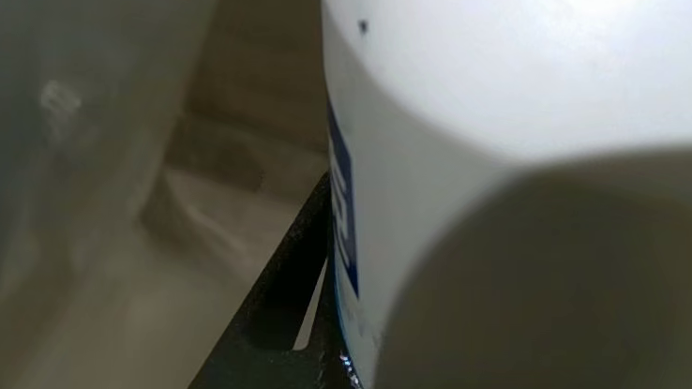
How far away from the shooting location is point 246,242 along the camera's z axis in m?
0.526

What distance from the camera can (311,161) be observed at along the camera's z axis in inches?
22.64

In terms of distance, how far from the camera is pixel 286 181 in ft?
1.853

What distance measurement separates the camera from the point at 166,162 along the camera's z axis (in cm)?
58.2

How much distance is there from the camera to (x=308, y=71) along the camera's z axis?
0.505 meters
